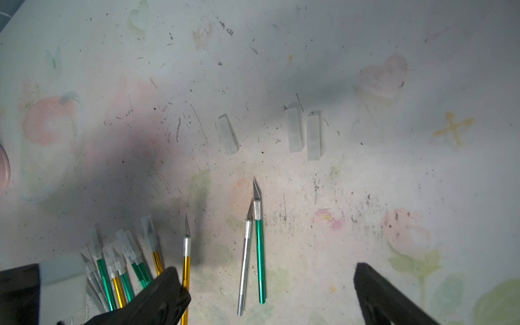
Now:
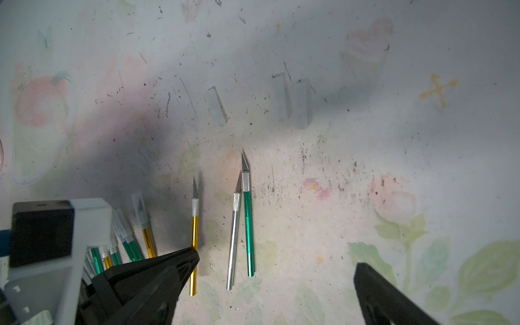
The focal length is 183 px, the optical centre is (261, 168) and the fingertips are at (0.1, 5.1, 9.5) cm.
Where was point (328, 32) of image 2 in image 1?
[341, 66]
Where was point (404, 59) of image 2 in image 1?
[418, 96]
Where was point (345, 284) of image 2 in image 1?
[358, 315]
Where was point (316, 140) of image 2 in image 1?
[329, 172]
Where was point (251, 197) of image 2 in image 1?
[262, 225]
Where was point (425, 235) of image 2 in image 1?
[440, 270]
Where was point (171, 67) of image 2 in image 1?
[181, 93]
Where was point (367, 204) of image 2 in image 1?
[380, 236]
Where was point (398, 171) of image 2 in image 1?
[412, 205]
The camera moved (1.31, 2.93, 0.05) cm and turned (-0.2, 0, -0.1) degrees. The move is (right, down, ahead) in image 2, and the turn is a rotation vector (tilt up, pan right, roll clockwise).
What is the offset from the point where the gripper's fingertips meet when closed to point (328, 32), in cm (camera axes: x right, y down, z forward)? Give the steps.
In image 1: (341, 66)
Lens distortion: small
With the camera's turn undone = (341, 66) rotated by (0.2, 0, 0.1) degrees = (341, 65)
Parallax in y = 65 - 32 = 33 px
Pixels from centre = 65 - 168 = -103 px
Depth = (focal length * move down - pixels from centre * move ahead) / parallax = (183 * 2.93 - (-103) * 0.05) / 33 = (536.19 - (-5.15)) / 33 = 541.34 / 33 = 16.4 cm
Right of the camera ≈ 5.9 cm
Down from the camera ≈ -11.3 cm
From the fingertips = (right, down, depth) - fingertips = (5.9, -11.3, 16.4) - (0.1, 5.1, 9.5) = (5.8, -16.4, 6.9) cm
Between the fingers? no
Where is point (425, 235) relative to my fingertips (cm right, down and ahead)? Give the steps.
In image 1: (440, 270)
Lens distortion: small
With the camera's turn undone = (440, 270) rotated by (0.2, 0, 0.1) degrees = (439, 269)
Parallax in y = 269 - 235 = 34 px
Pixels from centre = 269 - 168 = 101 px
Depth = (focal length * move down - pixels from centre * move ahead) / parallax = (183 * 2.93 - 101 * 0.05) / 34 = (536.19 - 5.05) / 34 = 531.14 / 34 = 15.6 cm
Right of the camera ≈ 14.0 cm
Down from the camera ≈ 5.3 cm
From the fingertips = (right, down, depth) - fingertips = (14.0, 5.3, 15.6) - (0.1, 5.1, 9.5) = (13.9, 0.2, 6.1) cm
Between the fingers? no
